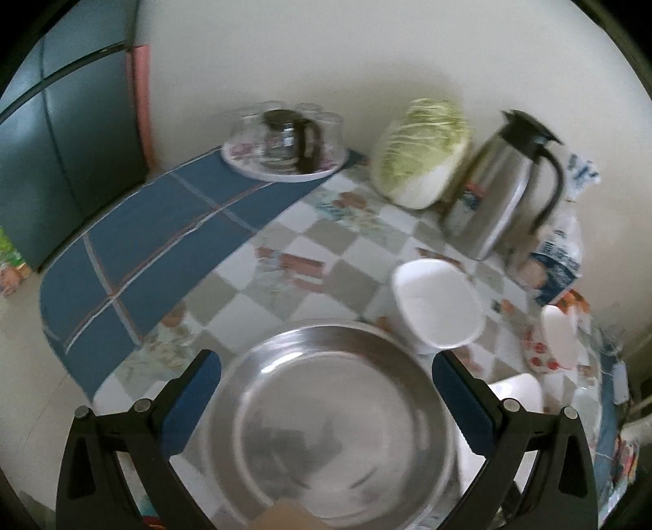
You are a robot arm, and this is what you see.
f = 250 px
Weighing pixel 316,150 against pixel 405,335 for camera distance, the nearer is pixel 405,335.
The camera depth at pixel 352,489 is 0.176 metres.
In the comparison between pixel 158,196 and pixel 133,364, the closer to the camera is pixel 133,364.
For pixel 420,374 versus pixel 325,227, closer to the camera is pixel 420,374.
The distance separating pixel 352,489 and pixel 325,227 is roughly 0.342 metres.
